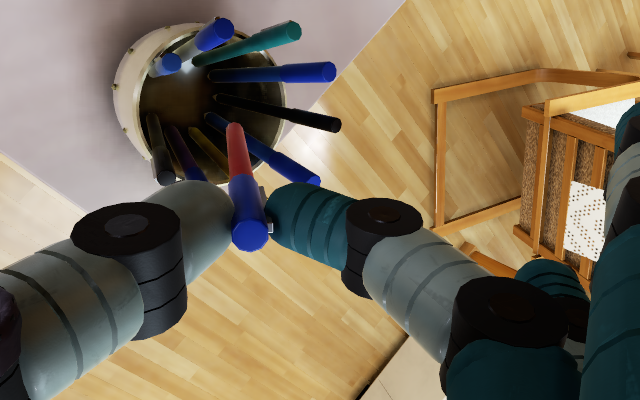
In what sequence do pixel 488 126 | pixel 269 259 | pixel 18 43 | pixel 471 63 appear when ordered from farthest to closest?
1. pixel 488 126
2. pixel 471 63
3. pixel 269 259
4. pixel 18 43

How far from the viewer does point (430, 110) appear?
2.185 metres

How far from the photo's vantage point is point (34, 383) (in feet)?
0.415

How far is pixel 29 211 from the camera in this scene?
59.82 inches

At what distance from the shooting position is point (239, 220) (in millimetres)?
180

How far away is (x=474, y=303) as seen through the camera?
5.41 inches

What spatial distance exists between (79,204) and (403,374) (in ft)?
6.834

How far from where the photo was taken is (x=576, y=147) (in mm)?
1781

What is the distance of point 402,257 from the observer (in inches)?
6.27

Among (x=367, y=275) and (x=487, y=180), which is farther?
(x=487, y=180)

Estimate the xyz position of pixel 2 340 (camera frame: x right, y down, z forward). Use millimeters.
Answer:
(-69, 30, 116)

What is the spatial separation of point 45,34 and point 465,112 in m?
2.042

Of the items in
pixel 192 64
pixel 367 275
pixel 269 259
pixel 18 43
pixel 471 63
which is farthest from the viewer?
pixel 471 63

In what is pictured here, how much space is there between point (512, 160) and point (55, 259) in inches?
102.40

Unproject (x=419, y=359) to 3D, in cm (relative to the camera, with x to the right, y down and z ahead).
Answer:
(43.5, 69.8, 234.9)

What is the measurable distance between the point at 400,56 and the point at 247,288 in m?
1.040

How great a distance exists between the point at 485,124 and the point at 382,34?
0.707m

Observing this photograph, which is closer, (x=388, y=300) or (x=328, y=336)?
(x=388, y=300)

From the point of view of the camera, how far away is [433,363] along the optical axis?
2.297m

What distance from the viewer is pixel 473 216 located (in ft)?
8.138

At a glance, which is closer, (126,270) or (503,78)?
(126,270)

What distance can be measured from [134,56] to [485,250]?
243.1 centimetres

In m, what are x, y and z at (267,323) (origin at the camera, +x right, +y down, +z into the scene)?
(-0.202, 0.476, 2.071)
